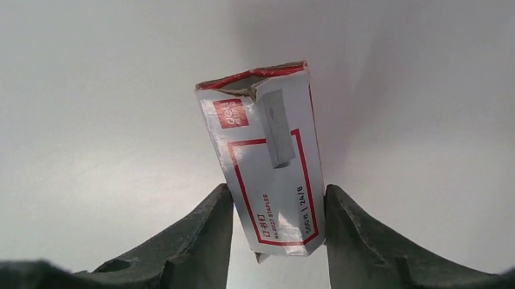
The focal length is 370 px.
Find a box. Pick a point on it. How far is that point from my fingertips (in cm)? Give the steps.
Where the fingertips would meet: pixel (279, 191), depth ~ 14.9 cm
Box: pixel (256, 102), depth ~ 11.4 cm
Forward = object depth - fingertip depth = 11.4 - 14.9 = -3.5 cm
Right of the fingertips ~ -0.6 cm
Down from the fingertips ~ -3.1 cm
Distance = sqrt(forward**2 + right**2 + down**2) = sqrt((-3.5)**2 + (-0.6)**2 + (-3.1)**2) = 4.7 cm
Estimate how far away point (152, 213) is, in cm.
18.5
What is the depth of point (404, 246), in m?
0.09
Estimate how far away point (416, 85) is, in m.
0.15
